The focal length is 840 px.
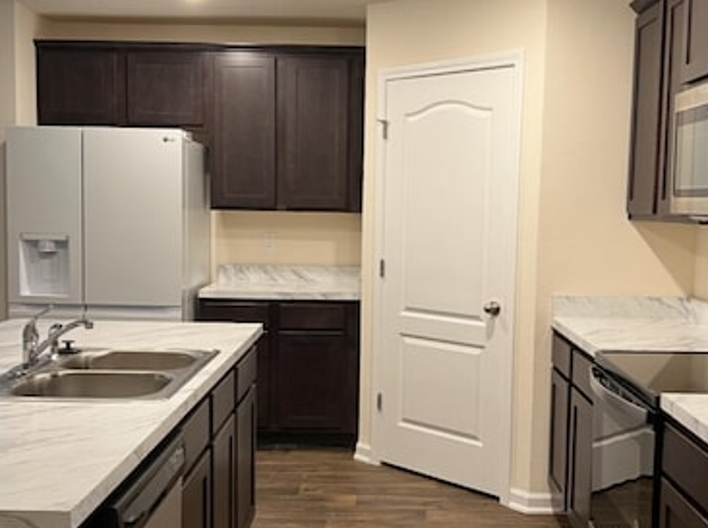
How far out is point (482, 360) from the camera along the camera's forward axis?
401 cm

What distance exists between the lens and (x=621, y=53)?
3742 millimetres

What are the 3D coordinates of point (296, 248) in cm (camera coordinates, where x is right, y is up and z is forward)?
(-35, 9, 519)

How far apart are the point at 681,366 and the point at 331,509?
1831 millimetres

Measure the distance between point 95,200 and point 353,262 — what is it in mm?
1579

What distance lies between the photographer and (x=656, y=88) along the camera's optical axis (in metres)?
3.39

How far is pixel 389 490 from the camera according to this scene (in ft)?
13.5

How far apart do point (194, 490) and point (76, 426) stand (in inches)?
21.4

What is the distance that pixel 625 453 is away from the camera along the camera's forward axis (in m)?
2.48

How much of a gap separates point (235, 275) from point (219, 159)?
0.73m

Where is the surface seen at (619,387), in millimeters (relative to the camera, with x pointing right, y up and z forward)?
(809, -377, 2548)

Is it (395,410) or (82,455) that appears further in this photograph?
(395,410)

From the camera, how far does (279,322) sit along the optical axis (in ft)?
15.5

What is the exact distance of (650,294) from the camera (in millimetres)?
3801

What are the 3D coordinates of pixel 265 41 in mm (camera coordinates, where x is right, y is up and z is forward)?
(-527, 1330, 5090)

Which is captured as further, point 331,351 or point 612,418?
point 331,351

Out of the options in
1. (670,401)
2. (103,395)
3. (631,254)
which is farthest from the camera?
(631,254)

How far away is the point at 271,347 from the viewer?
15.5 feet

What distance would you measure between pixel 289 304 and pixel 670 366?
2.50 metres

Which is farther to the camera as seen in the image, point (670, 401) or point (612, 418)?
point (612, 418)

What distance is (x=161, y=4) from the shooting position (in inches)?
181

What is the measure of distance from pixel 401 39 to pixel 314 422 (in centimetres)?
214

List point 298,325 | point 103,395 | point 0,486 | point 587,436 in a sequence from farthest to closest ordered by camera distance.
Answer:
1. point 298,325
2. point 587,436
3. point 103,395
4. point 0,486
